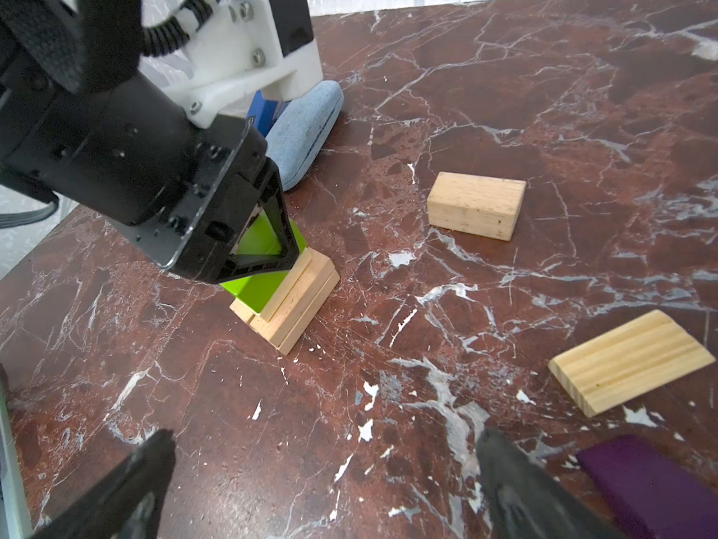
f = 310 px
<question>how much do i slide the jaws over and up or down so they're lined up on the purple block at (660,502)
Report lengths in centimetres.</question>
<answer>14cm right, 5cm down</answer>
<question>By how much should the gripper move forward to bring its tips level with the smooth lime-green block at (254,289) in centimetres?</question>
<answer>12cm</answer>
<question>Is the tan block at (473,205) beyond where the jaws end up after a 7cm advance along their pointing direction? Write 1 for yes and 0 for no.</question>
<answer>1</answer>
<question>How much up or down, in tool terms, separates the jaws' aim from the tan block at (473,205) in centimetres?</question>
<answer>3cm up</answer>
<question>what's the side-to-side gap from the fingers to the smooth lime-green block at (254,289)
Report lengths in centimetres.</question>
<answer>4cm left</answer>
